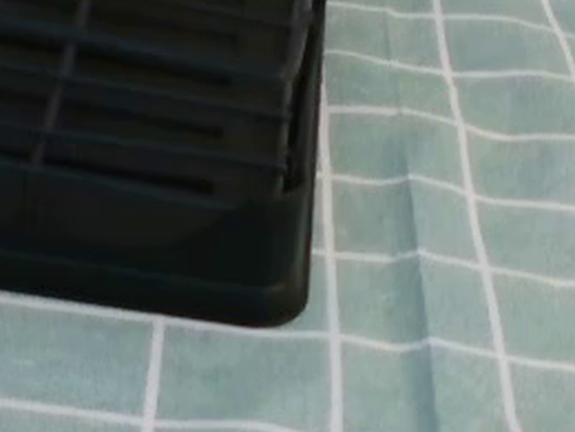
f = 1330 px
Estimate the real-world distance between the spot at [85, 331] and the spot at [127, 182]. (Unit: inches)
2.3 in
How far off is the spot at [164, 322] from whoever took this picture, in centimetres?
36.6 cm
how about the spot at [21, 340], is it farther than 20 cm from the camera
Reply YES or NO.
YES
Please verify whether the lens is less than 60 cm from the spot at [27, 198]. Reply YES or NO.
YES
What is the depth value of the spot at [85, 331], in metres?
0.358 m
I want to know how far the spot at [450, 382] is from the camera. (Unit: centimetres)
36.7 cm
